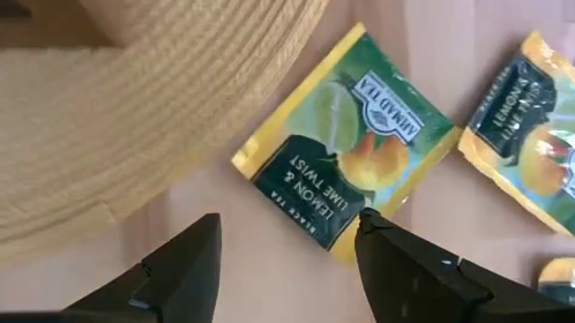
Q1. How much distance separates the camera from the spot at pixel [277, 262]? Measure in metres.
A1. Looks like 0.151 m.

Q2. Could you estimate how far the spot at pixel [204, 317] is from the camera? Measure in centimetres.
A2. 8.5 cm from the camera.

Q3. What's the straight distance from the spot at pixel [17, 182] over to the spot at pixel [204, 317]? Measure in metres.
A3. Roughly 0.093 m in a straight line.

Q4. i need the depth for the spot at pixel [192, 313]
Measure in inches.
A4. Roughly 2.9 in.

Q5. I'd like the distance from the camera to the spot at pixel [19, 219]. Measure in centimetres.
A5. It's roughly 12.9 cm from the lens.

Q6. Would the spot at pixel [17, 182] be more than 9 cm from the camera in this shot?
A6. yep

